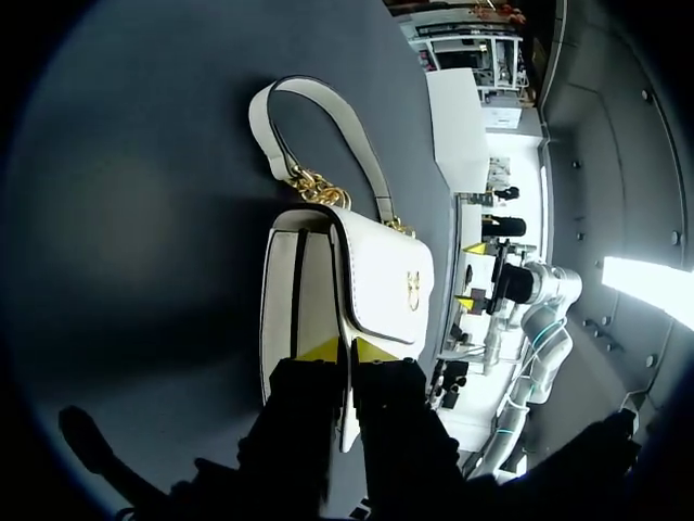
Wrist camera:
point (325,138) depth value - 7 inches
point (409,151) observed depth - 14 inches
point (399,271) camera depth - 6 inches
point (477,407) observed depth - 167 inches
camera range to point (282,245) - 5 inches
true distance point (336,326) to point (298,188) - 3 inches
